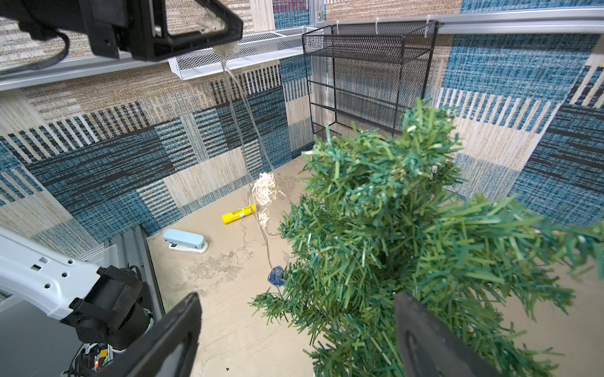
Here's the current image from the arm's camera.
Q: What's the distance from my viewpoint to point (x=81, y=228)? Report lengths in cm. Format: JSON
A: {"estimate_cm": 55.4}
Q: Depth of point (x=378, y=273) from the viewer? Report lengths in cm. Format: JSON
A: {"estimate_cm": 16.7}
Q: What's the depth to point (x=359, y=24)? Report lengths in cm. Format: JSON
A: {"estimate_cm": 59.3}
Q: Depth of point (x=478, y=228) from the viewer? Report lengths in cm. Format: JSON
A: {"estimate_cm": 13.2}
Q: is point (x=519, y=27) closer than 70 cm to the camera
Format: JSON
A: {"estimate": true}
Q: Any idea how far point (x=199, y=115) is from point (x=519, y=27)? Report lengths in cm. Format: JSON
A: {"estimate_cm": 72.6}
